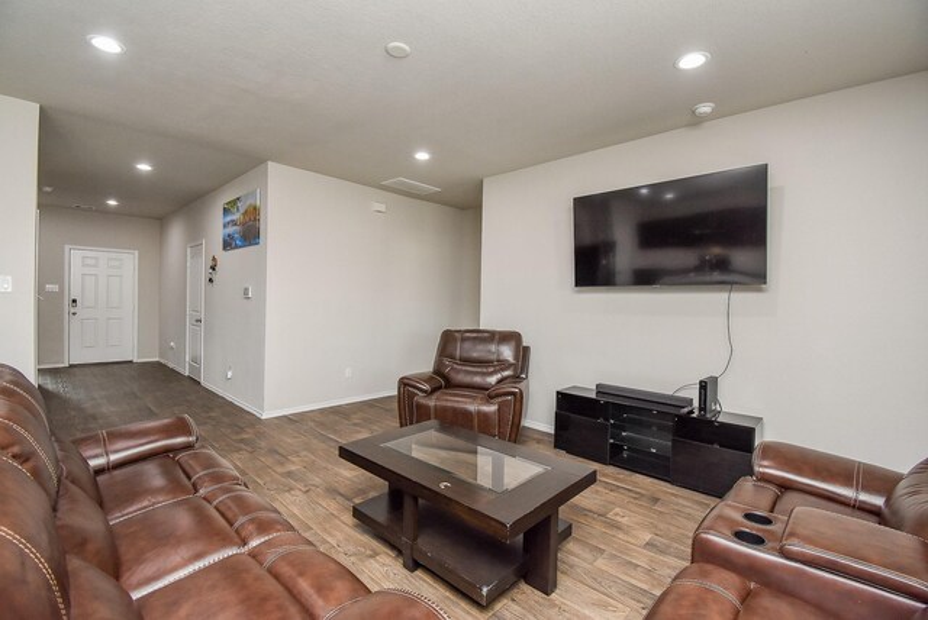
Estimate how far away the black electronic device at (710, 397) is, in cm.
303.5
